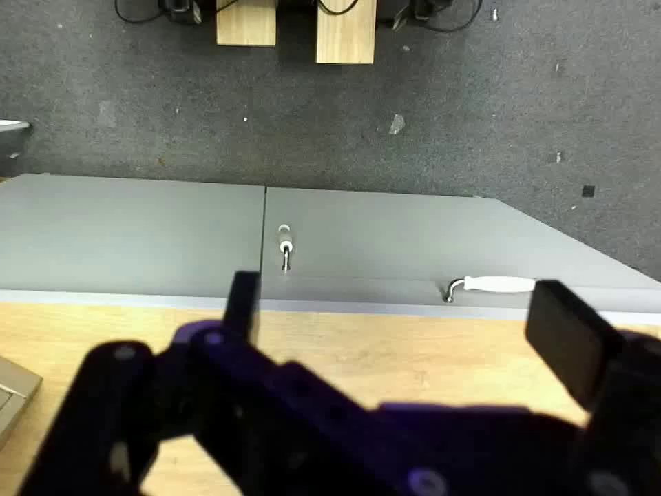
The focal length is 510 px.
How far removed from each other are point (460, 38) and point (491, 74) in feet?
0.433

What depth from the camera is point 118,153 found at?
135.6cm

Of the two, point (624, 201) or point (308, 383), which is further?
point (624, 201)

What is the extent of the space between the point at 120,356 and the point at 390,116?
1.387m

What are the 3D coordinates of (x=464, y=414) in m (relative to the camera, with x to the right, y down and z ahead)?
(0.026, 0.032, 0.100)

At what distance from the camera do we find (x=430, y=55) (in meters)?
1.389

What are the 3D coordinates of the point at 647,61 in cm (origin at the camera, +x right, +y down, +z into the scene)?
(86.5, -51.2, 146.4)

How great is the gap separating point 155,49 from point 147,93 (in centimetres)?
11.3

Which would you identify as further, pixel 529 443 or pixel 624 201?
pixel 624 201

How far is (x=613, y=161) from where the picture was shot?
1.536 metres

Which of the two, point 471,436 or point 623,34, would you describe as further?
point 623,34

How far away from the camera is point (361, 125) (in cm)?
141.5

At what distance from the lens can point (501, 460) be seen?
0.283 feet

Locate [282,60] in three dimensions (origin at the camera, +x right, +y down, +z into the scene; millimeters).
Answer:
(-129, -500, 1341)

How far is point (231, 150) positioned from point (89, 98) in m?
0.399

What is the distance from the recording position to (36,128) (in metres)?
1.314

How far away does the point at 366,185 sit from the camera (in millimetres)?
1462

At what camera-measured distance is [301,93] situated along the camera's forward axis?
4.499 ft

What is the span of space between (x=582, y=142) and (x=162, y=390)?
1622 mm

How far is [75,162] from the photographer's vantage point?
53.16 inches

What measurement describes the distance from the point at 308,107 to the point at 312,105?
1.3 cm
